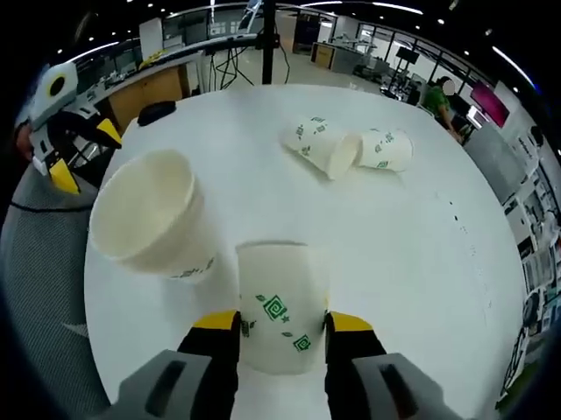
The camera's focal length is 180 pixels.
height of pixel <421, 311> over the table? 0.0 cm
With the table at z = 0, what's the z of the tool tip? 2.8 cm
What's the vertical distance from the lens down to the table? 16.4 cm
